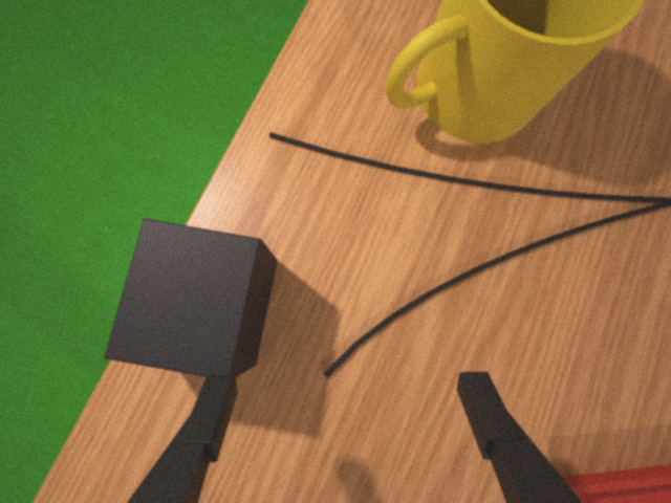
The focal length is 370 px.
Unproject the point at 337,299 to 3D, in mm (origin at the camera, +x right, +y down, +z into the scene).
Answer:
(1, 29, 227)

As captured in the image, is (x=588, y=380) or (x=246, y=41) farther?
(x=246, y=41)

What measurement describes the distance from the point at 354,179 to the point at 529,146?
0.121 meters

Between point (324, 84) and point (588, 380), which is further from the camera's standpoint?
point (324, 84)

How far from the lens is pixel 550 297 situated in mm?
231

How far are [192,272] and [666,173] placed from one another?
303 millimetres

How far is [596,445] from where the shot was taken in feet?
0.705

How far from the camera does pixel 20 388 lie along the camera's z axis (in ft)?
3.068

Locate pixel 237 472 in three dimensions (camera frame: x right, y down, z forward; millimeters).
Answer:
(-55, 123, 208)

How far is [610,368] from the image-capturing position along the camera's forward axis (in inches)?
8.79

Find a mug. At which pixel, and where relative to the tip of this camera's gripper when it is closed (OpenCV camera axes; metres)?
(501, 60), offset (0.075, -0.141, 0.037)

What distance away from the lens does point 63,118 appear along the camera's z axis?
3.526 ft

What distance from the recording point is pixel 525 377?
0.221 m

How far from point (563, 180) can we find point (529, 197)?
26mm

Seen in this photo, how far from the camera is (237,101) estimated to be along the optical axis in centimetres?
109.8

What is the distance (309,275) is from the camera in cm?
23.0

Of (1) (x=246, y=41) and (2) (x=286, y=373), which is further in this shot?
(1) (x=246, y=41)

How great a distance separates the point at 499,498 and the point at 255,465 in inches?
5.44

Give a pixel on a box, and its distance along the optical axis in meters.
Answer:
[193,301], 0.164 meters
